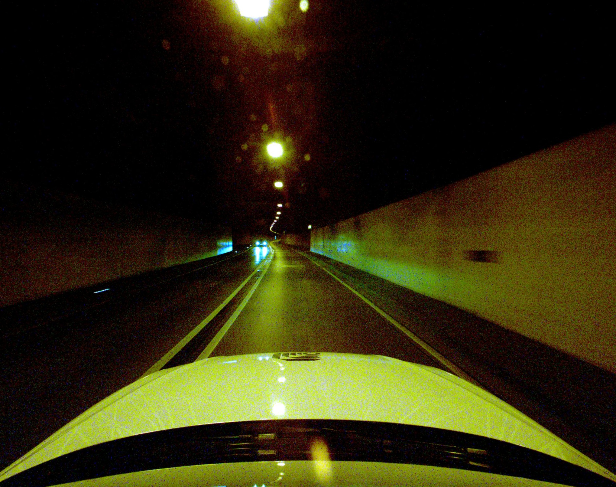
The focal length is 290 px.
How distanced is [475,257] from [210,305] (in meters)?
5.62

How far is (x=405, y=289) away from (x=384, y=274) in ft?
8.67

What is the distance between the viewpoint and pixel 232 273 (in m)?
12.8

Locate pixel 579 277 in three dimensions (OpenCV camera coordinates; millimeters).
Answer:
(3188, 397, 3647)

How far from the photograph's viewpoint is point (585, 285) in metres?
3.60

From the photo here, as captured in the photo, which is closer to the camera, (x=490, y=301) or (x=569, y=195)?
(x=569, y=195)

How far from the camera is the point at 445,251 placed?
680 cm

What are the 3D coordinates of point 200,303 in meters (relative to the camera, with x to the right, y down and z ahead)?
(-2.62, 1.43, 6.96)

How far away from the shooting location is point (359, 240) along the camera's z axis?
14.4 meters

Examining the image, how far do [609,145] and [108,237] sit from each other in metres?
11.9

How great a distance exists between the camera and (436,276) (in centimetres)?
713

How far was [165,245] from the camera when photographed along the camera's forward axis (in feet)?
47.4

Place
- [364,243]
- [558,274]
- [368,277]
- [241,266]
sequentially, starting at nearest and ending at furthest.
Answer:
[558,274]
[368,277]
[364,243]
[241,266]

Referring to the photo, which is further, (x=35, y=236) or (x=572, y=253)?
(x=35, y=236)

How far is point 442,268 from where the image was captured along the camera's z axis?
687 cm

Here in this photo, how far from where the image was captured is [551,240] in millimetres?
4038

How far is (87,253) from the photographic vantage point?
8569 mm

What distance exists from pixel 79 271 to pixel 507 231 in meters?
10.5

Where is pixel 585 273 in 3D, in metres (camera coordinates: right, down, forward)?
(3.20, 0.34, 3.59)

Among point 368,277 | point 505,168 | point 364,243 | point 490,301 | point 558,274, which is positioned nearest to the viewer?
point 558,274

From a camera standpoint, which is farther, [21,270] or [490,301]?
[21,270]

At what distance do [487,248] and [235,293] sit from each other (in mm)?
6108

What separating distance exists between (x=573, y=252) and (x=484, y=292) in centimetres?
179
